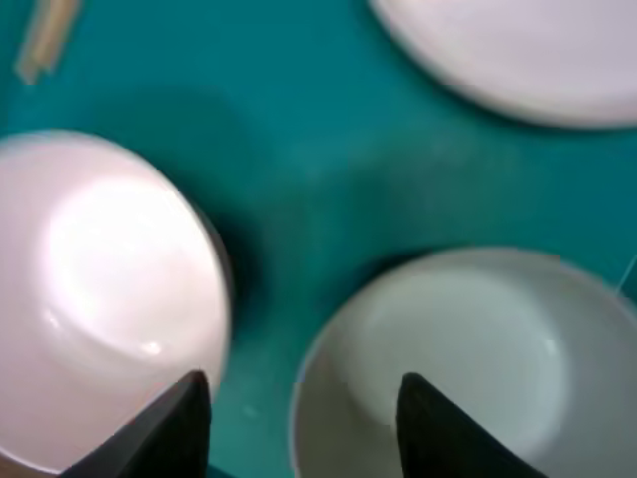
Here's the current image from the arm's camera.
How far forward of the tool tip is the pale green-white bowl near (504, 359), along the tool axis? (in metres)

0.064

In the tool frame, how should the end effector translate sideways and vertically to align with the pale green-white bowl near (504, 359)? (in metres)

right: 0.081, down: 0.044

